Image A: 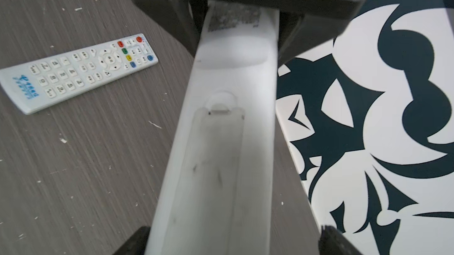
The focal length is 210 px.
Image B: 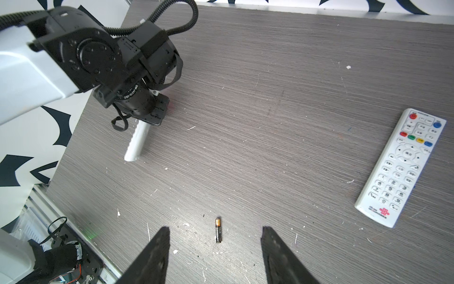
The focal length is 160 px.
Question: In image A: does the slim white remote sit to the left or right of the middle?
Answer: Left.

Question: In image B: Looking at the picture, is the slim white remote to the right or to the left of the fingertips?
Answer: Right.

